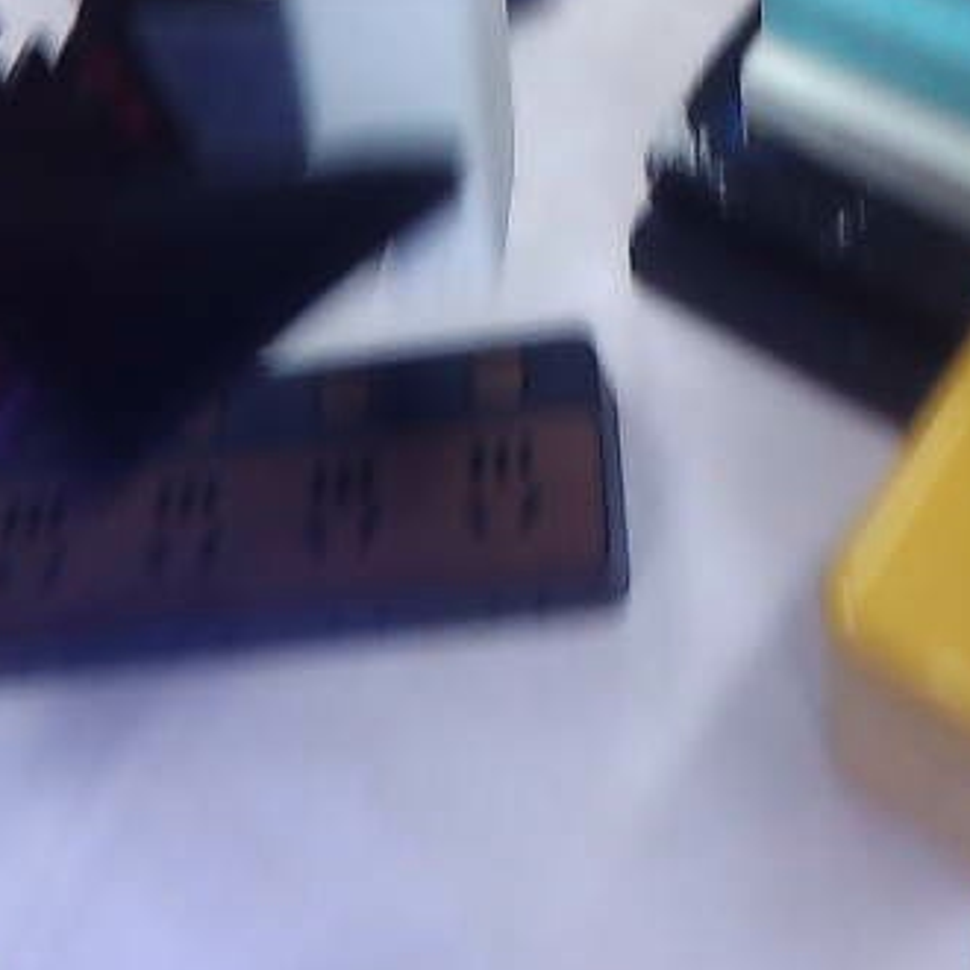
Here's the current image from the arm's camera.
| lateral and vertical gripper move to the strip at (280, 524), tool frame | Left by 7.9 cm and down by 13.1 cm. |
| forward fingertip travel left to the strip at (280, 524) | 21.3 cm. |
